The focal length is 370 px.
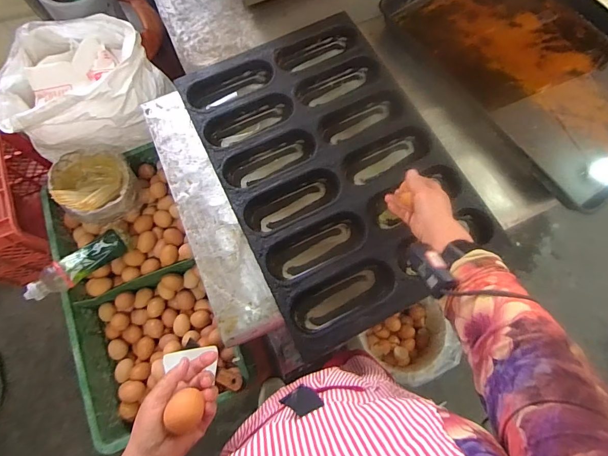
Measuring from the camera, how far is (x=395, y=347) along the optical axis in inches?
44.92

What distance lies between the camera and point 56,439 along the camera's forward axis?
50.03 inches

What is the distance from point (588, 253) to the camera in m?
1.564

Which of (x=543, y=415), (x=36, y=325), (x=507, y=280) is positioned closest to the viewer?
(x=543, y=415)

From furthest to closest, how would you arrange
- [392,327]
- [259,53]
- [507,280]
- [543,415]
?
[392,327], [259,53], [507,280], [543,415]

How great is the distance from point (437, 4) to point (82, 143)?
0.919 meters

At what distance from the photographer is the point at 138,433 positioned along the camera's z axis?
0.435 meters

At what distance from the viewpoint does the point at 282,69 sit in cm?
78.6

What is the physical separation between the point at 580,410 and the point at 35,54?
1.260 meters

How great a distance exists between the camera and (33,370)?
4.355ft

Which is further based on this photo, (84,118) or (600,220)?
(600,220)

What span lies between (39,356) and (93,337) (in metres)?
0.642

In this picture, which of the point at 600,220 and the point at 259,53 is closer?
the point at 259,53

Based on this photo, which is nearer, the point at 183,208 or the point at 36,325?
the point at 183,208

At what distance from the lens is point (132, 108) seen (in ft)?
2.826

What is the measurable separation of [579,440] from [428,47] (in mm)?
772

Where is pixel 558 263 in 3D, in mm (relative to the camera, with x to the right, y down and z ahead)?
(975, 133, 1420)

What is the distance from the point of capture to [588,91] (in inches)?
30.08

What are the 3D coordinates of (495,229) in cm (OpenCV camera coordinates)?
(32.9, 0.1, 63.6)

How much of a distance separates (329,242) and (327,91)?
1.096 feet

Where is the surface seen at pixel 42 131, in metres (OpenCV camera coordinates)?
(-0.606, -0.227, 0.877)

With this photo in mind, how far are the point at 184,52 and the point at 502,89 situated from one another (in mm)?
716

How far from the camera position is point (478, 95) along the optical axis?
779mm
